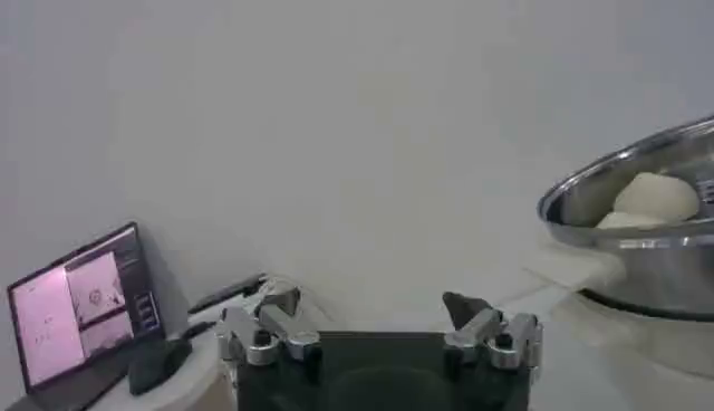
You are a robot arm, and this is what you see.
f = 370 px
<question>Is the point at (30,378) nearer the camera than the point at (102,390) is? (yes/no)</question>
<answer>No</answer>
<question>Give me the depth of the point at (388,266). Reply in plain English.</question>
<answer>Depth: 72.1 centimeters.</answer>
<question>closest to cam between the point at (213,226) and the point at (457,118)? Reply in plain English.</question>
<answer>The point at (457,118) is nearer.</answer>
<question>Where along the depth axis is the point at (373,32), counting from the camera? Reply in plain English.</question>
<answer>The point at (373,32) sits about 64.6 centimeters away.</answer>
<question>Estimate how far from the lens the point at (191,24) is. Reply in plain English.</question>
<answer>The camera is 70.7 centimeters from the point at (191,24).</answer>
<question>The point at (373,32) from the point at (213,226), distance? Reply in plain English.</question>
<answer>They're about 49.5 centimeters apart.</answer>
<question>How far is the point at (102,390) located from the point at (30,378)? Reply in plain English.</question>
<answer>Close to 40.5 centimeters.</answer>
